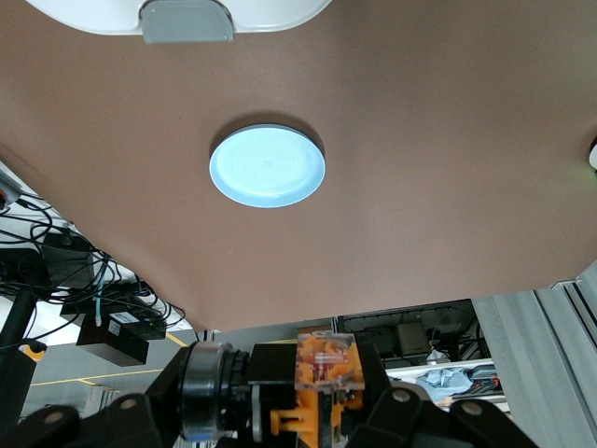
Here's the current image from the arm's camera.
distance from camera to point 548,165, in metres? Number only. 0.655
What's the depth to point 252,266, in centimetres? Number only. 88.7
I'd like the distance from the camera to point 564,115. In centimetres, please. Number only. 56.0
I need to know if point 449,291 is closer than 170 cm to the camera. Yes
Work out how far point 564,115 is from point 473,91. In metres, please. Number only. 0.174
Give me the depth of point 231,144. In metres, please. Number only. 0.556
